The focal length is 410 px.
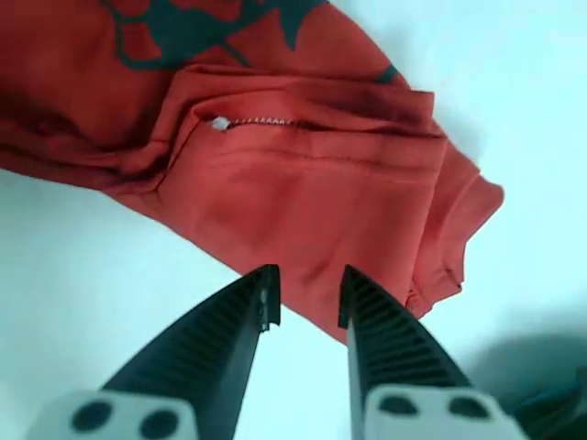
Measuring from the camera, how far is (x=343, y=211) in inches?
7.07

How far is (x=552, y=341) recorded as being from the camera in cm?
22.6

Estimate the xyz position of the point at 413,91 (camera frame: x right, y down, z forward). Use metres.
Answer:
(0.044, -0.052, 0.167)

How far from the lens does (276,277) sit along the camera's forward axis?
0.426 ft

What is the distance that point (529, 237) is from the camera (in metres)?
0.203

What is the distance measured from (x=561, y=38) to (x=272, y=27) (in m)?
0.119

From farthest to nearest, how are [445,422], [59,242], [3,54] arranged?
1. [59,242]
2. [3,54]
3. [445,422]

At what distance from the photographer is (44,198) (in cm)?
18.9

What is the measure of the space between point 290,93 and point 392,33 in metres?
0.048

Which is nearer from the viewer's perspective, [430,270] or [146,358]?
[146,358]

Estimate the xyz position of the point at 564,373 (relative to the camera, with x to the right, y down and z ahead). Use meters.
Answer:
(0.147, 0.086, 0.233)

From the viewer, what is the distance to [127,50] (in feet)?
0.548

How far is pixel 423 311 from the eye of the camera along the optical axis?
20.2 centimetres

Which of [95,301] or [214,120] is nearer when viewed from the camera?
[214,120]

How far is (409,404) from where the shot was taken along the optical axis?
0.075 m

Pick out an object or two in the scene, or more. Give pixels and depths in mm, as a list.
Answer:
- bunched red cloth [303,192]: 178 mm
- small white tag [221,122]: 168 mm

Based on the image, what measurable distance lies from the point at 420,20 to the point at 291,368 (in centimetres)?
18.1

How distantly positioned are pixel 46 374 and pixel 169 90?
0.170 m
